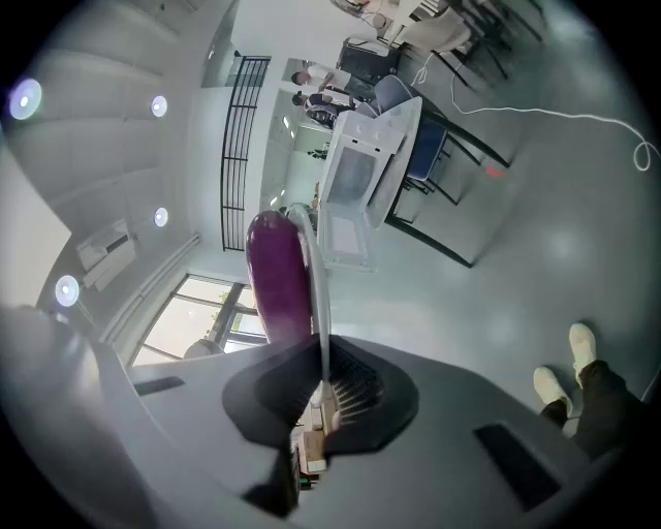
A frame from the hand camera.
**Question:** Checking: how far is the eggplant from my camera right now? [centimetres] Tell me briefly.
**Answer:** Close to 11 centimetres.

